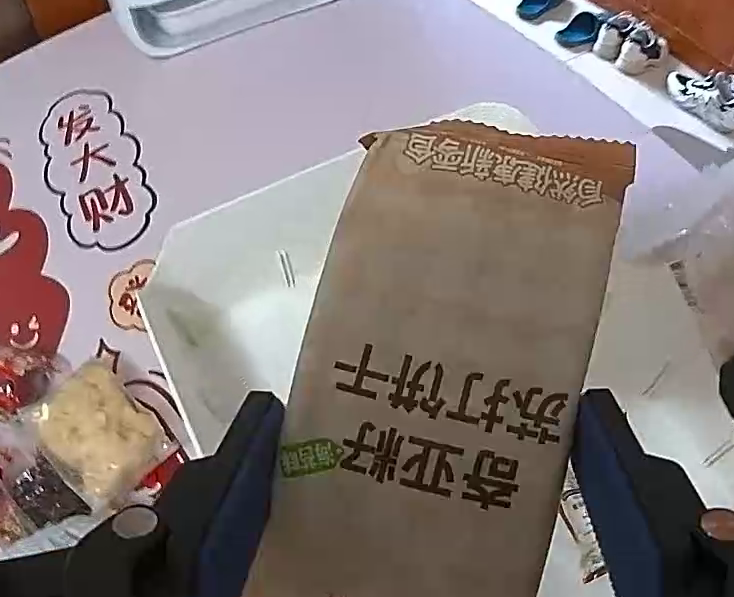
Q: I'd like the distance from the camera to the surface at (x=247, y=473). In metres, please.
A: 0.098m
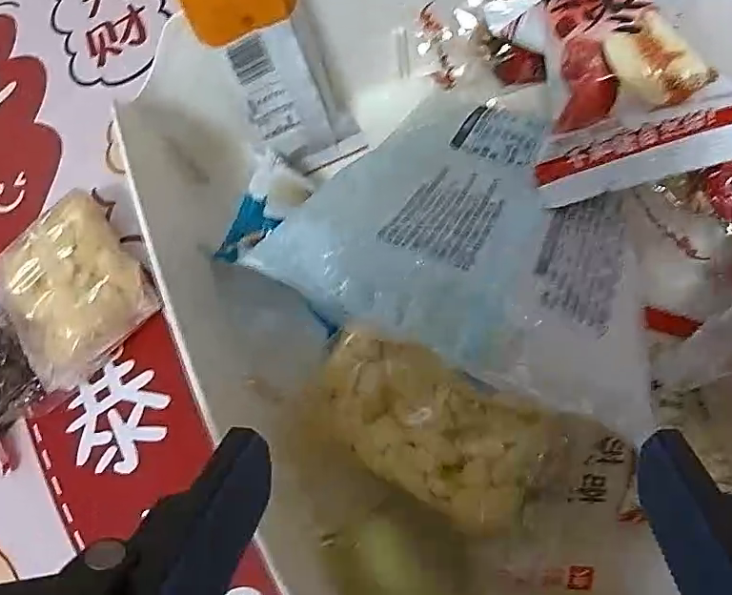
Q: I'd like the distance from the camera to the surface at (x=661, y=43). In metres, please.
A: 0.166m
